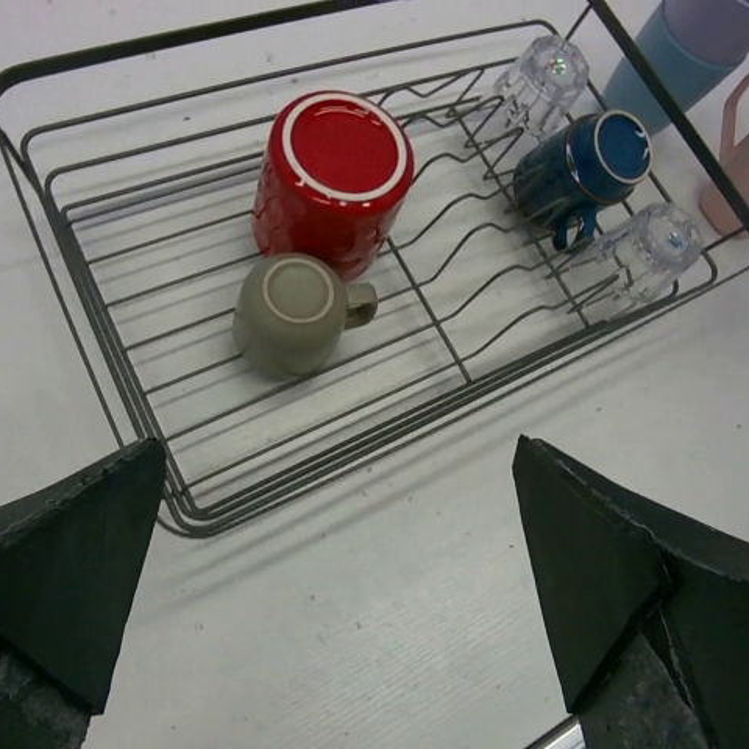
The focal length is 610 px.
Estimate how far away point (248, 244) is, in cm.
42.3
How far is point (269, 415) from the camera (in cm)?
38.8
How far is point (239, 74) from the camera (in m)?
0.468
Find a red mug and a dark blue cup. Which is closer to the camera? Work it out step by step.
Red mug: at (337, 159), depth: about 33.1 cm
Dark blue cup: at (587, 167), depth: about 39.7 cm
Depths: 33.1 < 39.7
Answer: red mug
